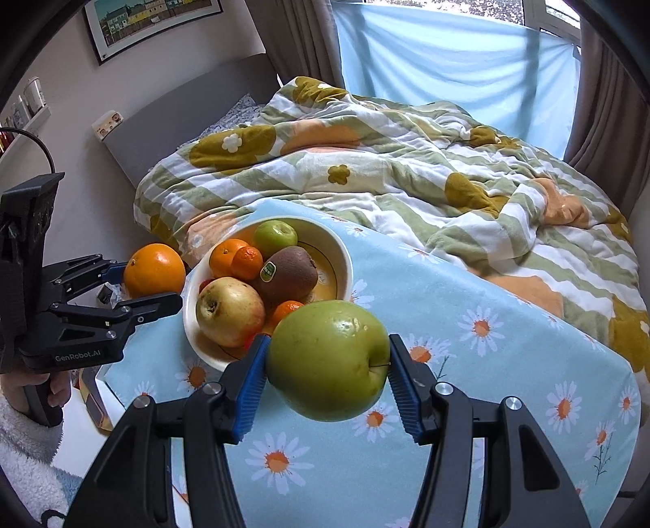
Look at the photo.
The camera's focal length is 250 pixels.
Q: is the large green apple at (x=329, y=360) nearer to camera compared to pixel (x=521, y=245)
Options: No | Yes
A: Yes
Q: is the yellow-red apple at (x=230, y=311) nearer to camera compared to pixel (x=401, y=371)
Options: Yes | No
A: No
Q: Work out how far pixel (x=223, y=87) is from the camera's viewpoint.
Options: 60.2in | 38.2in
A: 38.2in
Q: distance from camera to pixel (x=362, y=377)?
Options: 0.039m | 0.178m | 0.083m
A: 0.083m
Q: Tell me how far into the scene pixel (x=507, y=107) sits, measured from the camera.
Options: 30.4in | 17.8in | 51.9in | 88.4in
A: 30.4in
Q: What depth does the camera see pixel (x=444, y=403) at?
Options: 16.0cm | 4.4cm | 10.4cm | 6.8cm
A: 6.8cm
